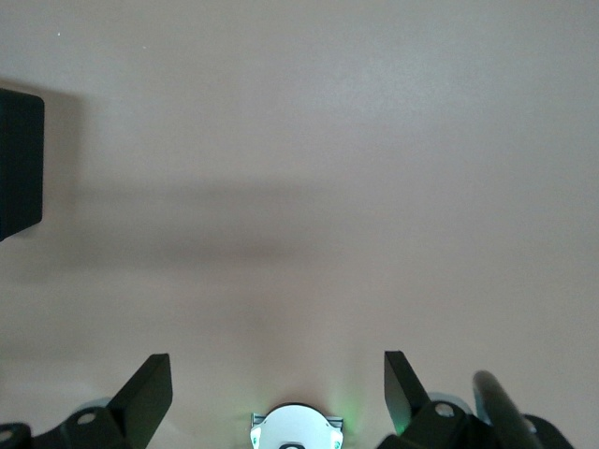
### For this image, determine the depth of point (478, 394). Measure in cm.
26.2 centimetres

### What is the depth value of point (518, 106)? Measure in cm.
56.0 centimetres

### Please report the distance between the lens and point (299, 60). Measure in cm.
56.3 centimetres

### what depth is point (426, 157) at
Measure in cm.
59.0 centimetres

### How far apart are point (270, 119) and point (426, 157) in real space, point to point? Measure in cm.
26.1 centimetres

### Point (287, 202) — depth? Measure in cm.
62.4 centimetres

